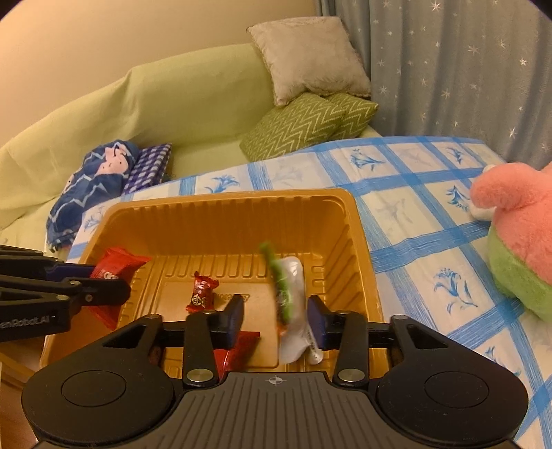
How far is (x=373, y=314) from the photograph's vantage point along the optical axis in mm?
157

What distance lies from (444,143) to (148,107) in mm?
1085

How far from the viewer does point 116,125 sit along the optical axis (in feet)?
3.077

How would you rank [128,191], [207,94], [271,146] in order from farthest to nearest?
[207,94] → [271,146] → [128,191]

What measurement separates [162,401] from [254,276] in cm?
21.8

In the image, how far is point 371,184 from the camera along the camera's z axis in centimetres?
34.0

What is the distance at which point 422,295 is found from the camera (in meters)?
0.225

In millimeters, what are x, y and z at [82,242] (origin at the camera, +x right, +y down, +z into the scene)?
(-301, 5, 321)

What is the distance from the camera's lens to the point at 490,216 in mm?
249

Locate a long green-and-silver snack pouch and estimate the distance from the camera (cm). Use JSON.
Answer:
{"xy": [288, 294], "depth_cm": 22.5}

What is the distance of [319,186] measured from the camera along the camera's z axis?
1.149ft

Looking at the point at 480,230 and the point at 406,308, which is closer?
the point at 406,308

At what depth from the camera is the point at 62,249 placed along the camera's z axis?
71.5 cm

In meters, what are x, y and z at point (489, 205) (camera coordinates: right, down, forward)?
(0.207, -0.032, 0.186)

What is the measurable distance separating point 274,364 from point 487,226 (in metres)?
0.331

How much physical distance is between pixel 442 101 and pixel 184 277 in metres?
0.807

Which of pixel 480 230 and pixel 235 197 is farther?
pixel 480 230

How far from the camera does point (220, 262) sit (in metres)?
0.276
